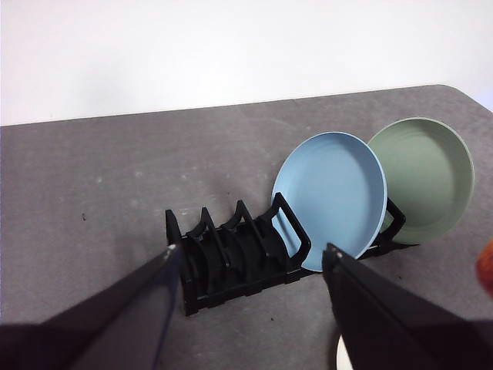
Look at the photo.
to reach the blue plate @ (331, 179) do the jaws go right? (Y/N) Y
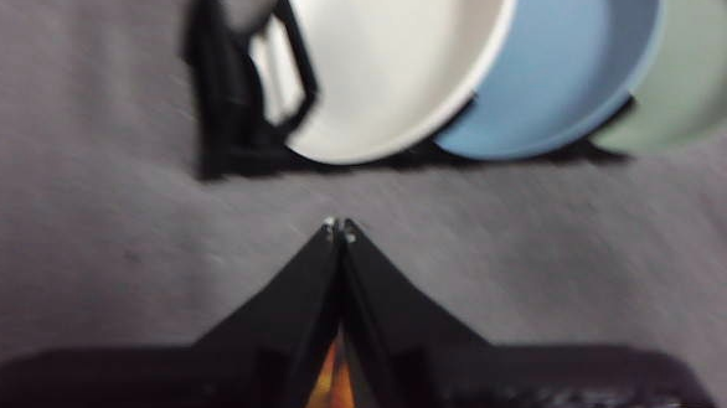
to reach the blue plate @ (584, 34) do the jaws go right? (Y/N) Y
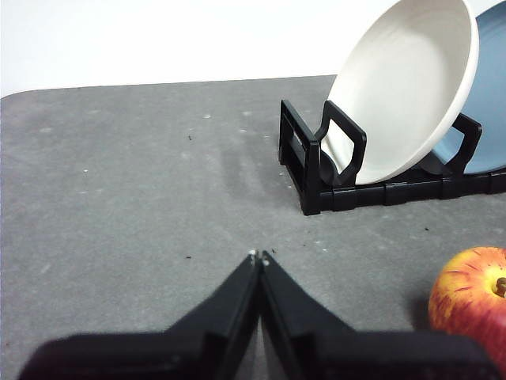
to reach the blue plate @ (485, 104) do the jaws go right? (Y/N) Y
